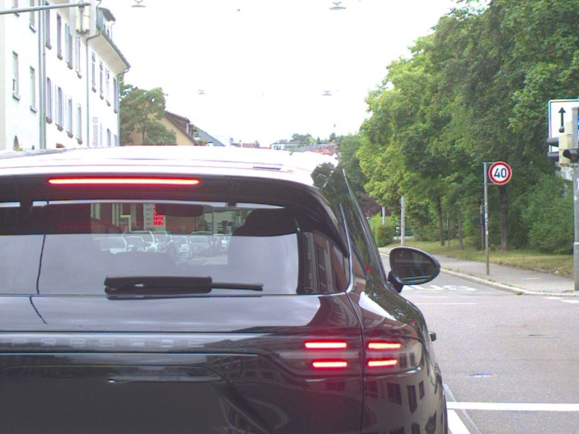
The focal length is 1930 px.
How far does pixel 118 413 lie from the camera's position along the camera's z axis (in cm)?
529

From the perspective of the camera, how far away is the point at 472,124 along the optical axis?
203 feet

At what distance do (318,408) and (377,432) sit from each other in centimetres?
18

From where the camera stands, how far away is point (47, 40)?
74.5 metres

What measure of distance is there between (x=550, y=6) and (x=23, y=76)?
94.9 feet

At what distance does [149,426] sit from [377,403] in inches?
24.8

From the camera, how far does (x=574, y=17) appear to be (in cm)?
4417

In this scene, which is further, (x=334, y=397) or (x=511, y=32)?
(x=511, y=32)

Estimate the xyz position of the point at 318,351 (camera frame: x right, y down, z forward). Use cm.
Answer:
(8, 37, 537)

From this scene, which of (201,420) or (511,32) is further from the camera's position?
(511,32)

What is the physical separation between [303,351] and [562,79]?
127 feet

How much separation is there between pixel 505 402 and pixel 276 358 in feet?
30.2

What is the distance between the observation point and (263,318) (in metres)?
5.32

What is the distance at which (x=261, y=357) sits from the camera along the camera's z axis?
210 inches

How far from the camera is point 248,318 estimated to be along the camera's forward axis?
17.6 ft

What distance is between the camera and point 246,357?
5.31 meters

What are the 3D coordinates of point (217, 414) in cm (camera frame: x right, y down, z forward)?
(-20, 54, 530)

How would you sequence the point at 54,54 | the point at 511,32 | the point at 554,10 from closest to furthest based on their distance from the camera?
the point at 554,10, the point at 511,32, the point at 54,54

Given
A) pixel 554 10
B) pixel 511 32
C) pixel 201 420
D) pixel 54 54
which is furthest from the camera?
pixel 54 54

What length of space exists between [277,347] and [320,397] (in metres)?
0.19

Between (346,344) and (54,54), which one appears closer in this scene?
(346,344)

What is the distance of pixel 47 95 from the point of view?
74.1m

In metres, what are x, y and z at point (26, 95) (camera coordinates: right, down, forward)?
(-9.43, -4.33, 69.49)
